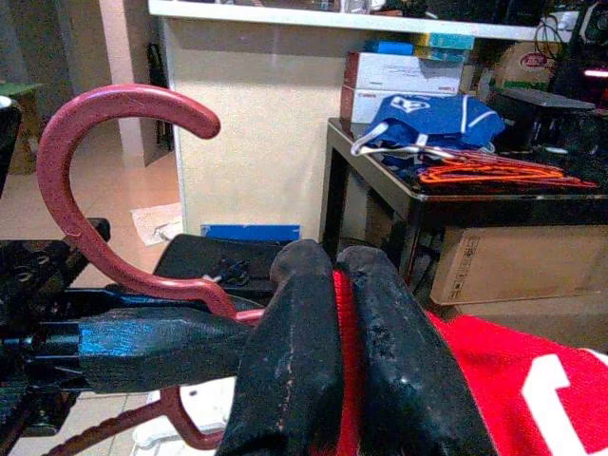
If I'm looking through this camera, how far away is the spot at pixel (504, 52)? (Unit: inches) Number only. 48.1
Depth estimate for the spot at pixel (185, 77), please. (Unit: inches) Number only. 48.3
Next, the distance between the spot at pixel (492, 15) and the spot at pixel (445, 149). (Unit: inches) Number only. 21.4
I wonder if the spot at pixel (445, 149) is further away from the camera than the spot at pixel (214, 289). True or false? True
